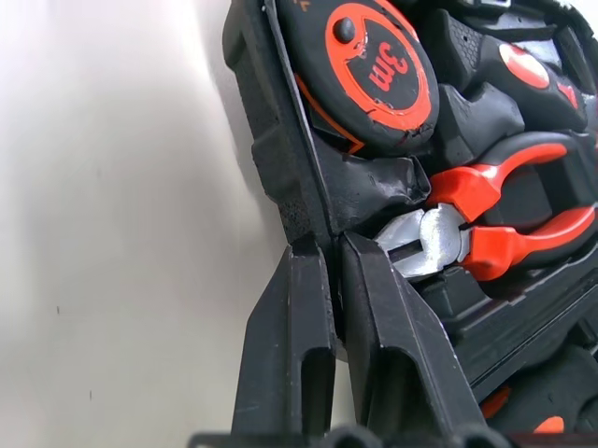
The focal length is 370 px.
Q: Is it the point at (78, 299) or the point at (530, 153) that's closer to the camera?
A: The point at (78, 299)
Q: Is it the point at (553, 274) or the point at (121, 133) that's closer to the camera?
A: The point at (121, 133)
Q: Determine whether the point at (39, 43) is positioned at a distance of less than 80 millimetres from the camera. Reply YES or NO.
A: NO
